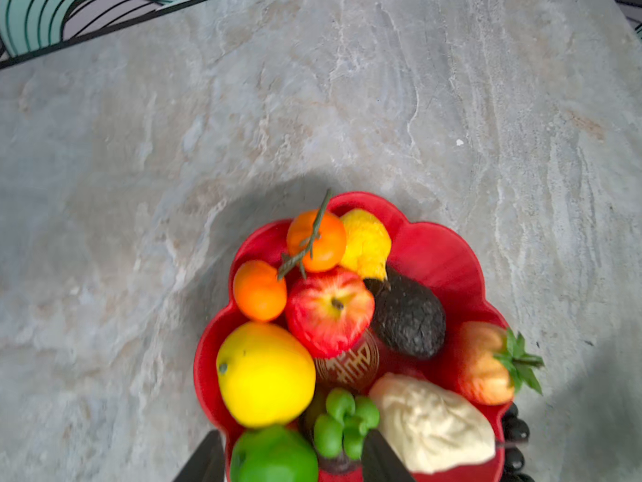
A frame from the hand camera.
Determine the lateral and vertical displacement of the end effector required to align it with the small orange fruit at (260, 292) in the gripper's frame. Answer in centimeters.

2.1 centimeters to the left, 2.8 centimeters down

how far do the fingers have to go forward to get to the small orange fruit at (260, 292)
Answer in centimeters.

approximately 12.9 centimeters

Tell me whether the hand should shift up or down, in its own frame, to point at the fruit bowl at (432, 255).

down

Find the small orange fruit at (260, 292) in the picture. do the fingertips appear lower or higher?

lower

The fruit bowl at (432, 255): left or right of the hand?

right

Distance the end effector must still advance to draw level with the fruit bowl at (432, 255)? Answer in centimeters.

approximately 18.6 centimeters

